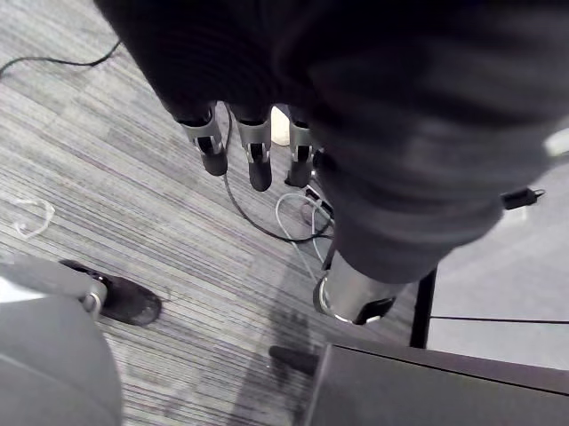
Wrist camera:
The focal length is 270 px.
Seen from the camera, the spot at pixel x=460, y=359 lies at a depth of 9 inches.
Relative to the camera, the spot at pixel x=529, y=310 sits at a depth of 22 inches.
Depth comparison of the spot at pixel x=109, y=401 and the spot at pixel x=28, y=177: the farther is the spot at pixel x=28, y=177.
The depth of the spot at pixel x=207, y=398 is 19 inches.
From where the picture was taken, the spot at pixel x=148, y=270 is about 20 inches away.
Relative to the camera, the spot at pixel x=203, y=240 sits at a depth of 22 inches.
